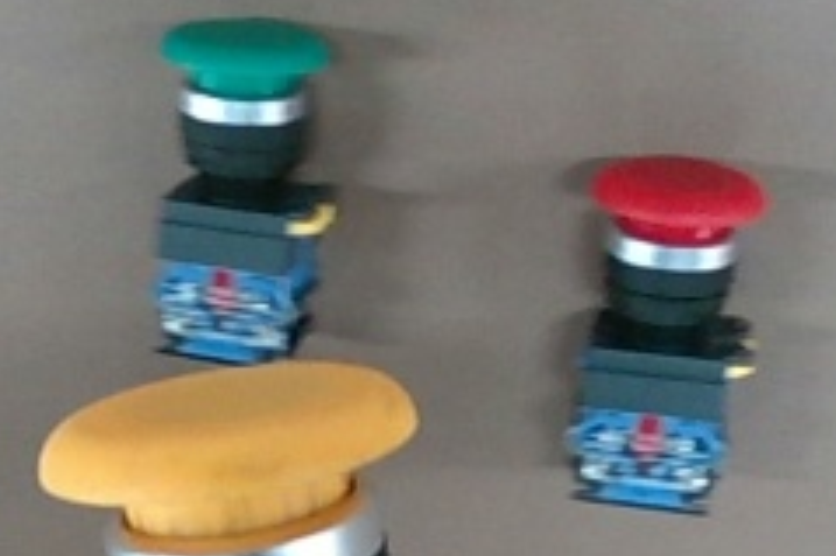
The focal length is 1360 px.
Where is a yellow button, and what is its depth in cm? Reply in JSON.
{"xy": [218, 456], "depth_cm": 14.4}
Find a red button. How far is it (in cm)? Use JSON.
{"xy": [669, 197], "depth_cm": 29.5}
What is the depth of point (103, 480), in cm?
14.4
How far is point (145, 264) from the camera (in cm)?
35.7
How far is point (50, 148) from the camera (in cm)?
35.0
